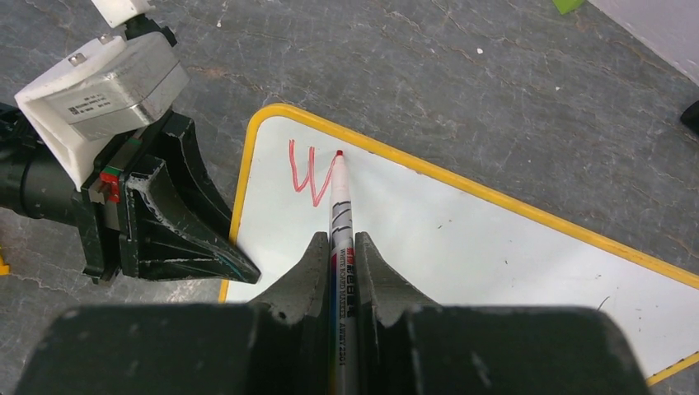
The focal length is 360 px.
A string stretched from the red pen located at x=340, y=219 to point x=192, y=223 would measure 119 millimetres.
The board located at x=462, y=231 is at a depth of 202 millimetres.
The estimated distance from point x=630, y=169 to the board located at x=462, y=231 is 317 millimetres.
Between the red pen located at x=340, y=219 and point x=630, y=169, the more distant from the lens is point x=630, y=169.
